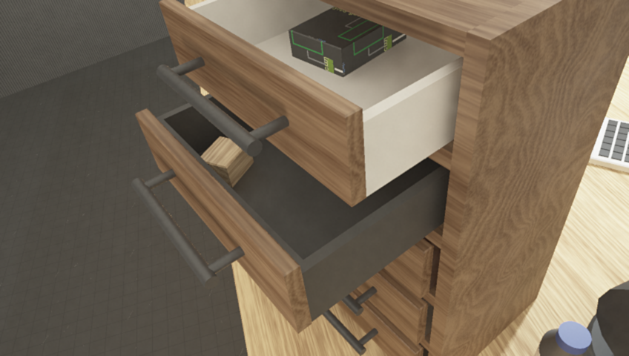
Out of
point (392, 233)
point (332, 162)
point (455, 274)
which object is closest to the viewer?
point (332, 162)

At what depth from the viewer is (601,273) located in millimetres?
634

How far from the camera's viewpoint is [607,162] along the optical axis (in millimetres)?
774

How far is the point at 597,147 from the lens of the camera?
31.45 inches

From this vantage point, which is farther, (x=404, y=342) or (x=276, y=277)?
(x=404, y=342)

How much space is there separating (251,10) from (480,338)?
0.437 m

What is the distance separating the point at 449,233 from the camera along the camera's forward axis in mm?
356

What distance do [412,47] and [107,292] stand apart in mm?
1394

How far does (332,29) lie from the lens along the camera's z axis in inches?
15.77

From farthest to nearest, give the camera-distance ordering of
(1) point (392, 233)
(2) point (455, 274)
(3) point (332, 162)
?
(2) point (455, 274)
(1) point (392, 233)
(3) point (332, 162)

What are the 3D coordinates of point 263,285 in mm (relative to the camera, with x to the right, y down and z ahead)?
(-36, 77, 331)

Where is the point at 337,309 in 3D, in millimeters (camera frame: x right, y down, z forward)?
(32, 181, 636)

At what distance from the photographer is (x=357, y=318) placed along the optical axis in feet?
1.920

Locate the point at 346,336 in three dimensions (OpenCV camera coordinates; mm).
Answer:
(37, 187, 547)

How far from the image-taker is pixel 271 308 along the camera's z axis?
0.649 meters

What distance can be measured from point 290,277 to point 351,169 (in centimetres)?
7.5

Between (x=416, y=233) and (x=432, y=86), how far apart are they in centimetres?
12.7

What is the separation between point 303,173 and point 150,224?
1399 millimetres

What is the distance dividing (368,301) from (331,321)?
0.054 meters

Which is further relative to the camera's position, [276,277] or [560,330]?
[560,330]

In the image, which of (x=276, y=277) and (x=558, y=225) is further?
(x=558, y=225)

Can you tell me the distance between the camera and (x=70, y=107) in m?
2.382

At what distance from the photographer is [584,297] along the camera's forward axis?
61.1cm
